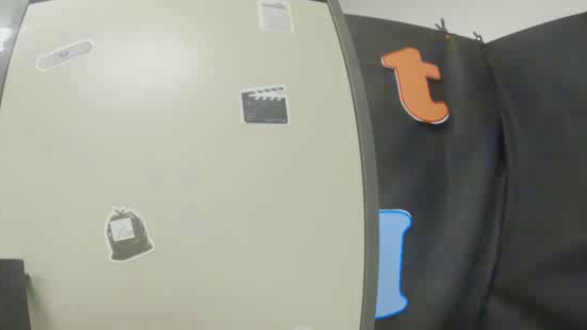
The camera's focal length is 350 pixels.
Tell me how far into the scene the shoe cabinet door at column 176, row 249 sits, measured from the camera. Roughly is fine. 27 centimeters
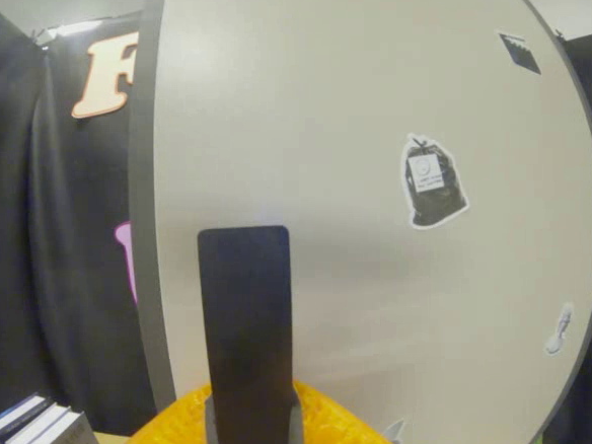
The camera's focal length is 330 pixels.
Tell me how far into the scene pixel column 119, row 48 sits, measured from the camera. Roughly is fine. 79 centimeters
